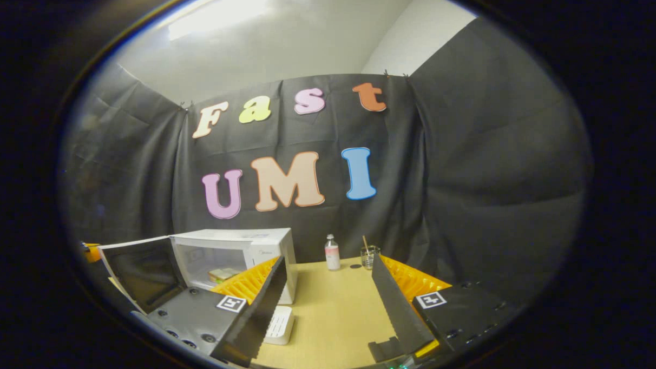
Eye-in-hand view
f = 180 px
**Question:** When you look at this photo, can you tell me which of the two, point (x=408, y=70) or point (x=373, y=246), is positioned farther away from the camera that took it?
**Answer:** point (x=408, y=70)

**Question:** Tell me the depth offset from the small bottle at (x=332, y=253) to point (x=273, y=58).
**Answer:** ~56.0 cm

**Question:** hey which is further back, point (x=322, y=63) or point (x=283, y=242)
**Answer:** point (x=322, y=63)

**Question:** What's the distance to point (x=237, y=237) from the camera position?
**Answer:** ~47.8 cm

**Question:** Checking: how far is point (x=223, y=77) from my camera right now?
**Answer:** ~111.7 cm

